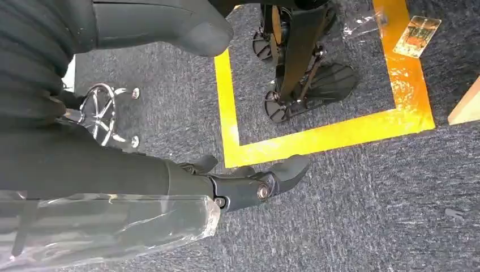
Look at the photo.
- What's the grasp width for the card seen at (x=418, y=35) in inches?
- Close to 2.1 in.
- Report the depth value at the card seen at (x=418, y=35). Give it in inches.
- 20.2 in or so.
